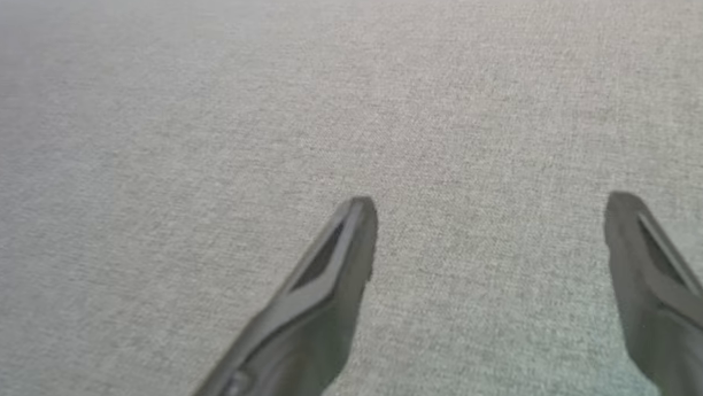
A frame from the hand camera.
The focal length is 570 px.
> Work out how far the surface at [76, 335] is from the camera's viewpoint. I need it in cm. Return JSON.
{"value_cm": 17.1}
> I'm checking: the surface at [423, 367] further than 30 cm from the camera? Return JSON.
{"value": false}
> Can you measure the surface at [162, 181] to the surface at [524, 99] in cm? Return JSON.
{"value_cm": 13.1}
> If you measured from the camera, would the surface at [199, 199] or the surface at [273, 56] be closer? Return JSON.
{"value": "surface at [199, 199]"}
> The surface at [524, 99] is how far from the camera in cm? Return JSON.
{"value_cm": 20.3}
